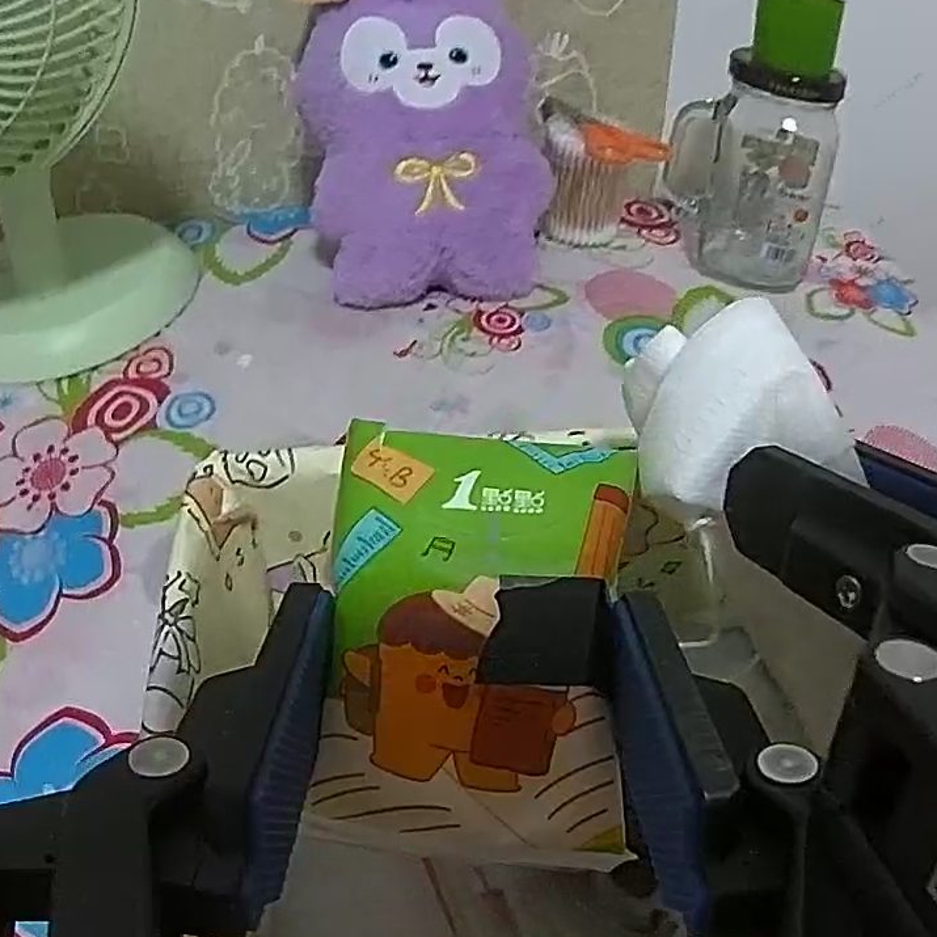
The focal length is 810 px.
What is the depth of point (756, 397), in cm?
12.7
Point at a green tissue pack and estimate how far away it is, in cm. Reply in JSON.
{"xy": [484, 608], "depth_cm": 11.3}
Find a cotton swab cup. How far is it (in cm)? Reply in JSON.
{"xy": [587, 176], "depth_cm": 48.8}
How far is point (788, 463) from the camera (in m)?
0.115
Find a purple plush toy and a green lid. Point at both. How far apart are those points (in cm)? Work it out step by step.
Purple plush toy: at (423, 136), depth ≈ 41.7 cm
Green lid: at (800, 29), depth ≈ 38.9 cm
Difference in the image plane ≈ 21.9 cm
Depth difference = 41.7 - 38.9 = 2.8 cm
Straight-line distance = √(difference in the image plane² + depth difference²) = √(21.9² + 2.8²) = 22.1 cm
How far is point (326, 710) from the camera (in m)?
0.105
